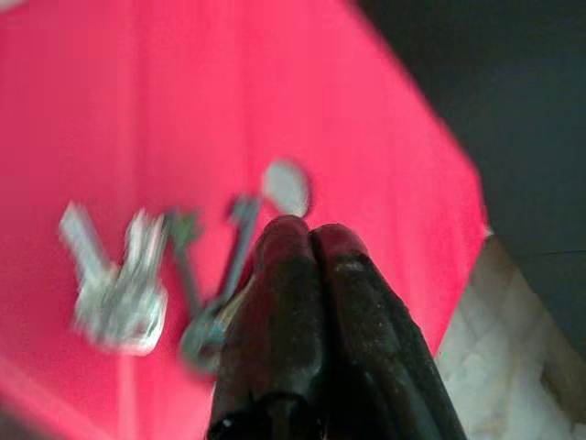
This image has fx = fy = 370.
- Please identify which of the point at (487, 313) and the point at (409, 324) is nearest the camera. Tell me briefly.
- Going with the point at (409, 324).
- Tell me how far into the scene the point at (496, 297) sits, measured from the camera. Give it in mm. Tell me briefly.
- I'd say 892 millimetres.
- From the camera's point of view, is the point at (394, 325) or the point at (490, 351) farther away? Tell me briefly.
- The point at (490, 351) lies farther out.
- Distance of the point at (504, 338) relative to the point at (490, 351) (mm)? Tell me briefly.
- Around 53 millimetres.
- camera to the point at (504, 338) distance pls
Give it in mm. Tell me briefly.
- About 895 millimetres from the camera.
